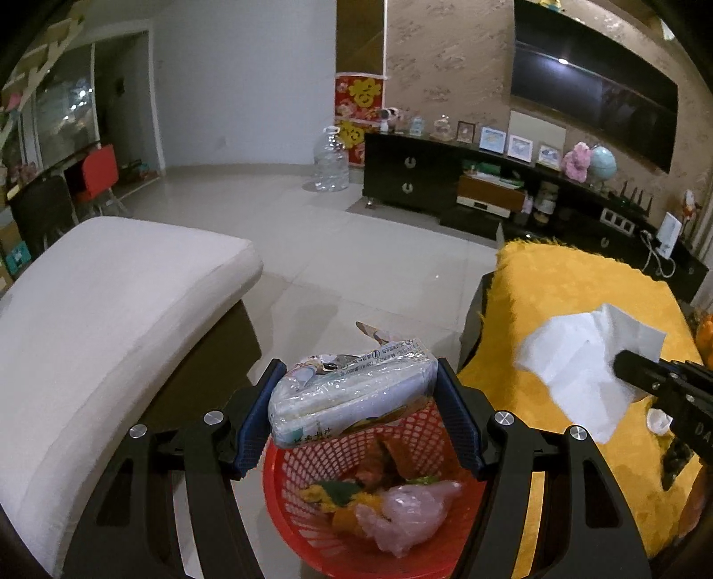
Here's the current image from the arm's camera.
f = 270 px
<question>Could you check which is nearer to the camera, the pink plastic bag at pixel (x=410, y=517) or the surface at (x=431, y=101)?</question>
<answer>The pink plastic bag at pixel (x=410, y=517) sits closer.</answer>
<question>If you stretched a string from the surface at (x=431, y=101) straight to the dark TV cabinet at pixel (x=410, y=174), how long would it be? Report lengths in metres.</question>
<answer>It's about 0.61 meters.</answer>
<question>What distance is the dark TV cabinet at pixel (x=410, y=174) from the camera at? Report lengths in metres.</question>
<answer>Close to 1.28 meters.</answer>
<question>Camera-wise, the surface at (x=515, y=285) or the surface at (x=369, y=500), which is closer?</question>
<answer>The closer one is the surface at (x=369, y=500).</answer>
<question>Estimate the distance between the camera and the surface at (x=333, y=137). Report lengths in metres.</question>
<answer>Roughly 1.54 meters from the viewpoint.</answer>
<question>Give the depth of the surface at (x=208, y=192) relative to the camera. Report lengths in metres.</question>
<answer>Maybe 1.82 meters.</answer>
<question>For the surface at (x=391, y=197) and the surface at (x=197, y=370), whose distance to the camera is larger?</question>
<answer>The surface at (x=391, y=197), it's more distant.</answer>
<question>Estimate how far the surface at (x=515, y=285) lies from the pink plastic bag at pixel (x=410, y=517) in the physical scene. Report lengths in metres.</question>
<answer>I'd say 0.36 meters.</answer>
